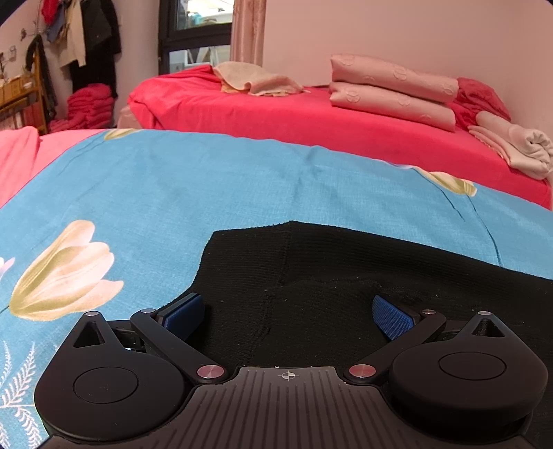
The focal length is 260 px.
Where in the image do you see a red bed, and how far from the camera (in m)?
(293,117), 0.704 m

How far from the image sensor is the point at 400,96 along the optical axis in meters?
0.71

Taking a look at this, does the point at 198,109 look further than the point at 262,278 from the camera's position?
Yes

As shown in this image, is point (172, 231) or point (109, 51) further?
point (109, 51)

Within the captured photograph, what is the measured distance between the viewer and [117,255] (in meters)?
0.19

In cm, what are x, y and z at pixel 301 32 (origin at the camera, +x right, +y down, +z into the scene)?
(7.8, -105.2, 104.5)

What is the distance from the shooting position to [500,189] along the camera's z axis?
2.027ft

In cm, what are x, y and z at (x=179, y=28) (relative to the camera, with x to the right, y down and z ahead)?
(-77.2, -148.3, 129.3)

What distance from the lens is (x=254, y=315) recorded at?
13.4cm

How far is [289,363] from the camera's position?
0.11m

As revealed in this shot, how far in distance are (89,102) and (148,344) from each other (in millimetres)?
2049

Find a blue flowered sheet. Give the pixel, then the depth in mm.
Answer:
(173, 193), 254 mm

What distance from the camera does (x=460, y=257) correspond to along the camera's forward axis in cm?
15.8

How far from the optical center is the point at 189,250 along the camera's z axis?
200 mm

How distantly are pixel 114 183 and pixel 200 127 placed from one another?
1.936 feet

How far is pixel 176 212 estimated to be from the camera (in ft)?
0.76

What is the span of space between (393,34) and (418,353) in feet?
4.73

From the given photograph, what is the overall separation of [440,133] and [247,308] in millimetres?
846

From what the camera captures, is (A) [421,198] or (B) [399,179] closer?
(A) [421,198]
